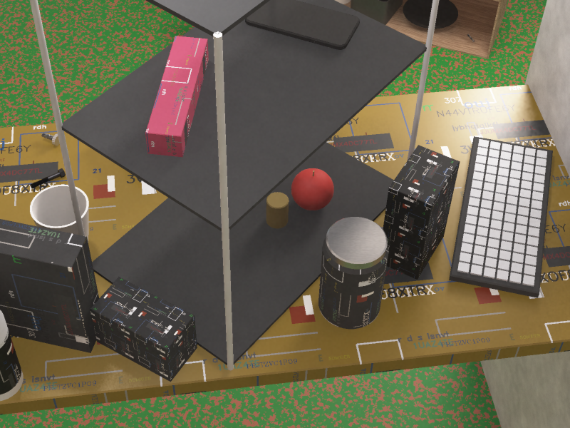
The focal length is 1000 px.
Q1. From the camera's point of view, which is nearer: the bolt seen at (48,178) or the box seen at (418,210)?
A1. The box.

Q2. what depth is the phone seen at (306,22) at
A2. 1.39 meters.

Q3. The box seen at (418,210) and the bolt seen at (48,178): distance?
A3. 0.60 meters.

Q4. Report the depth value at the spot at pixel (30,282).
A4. 1.28 meters.

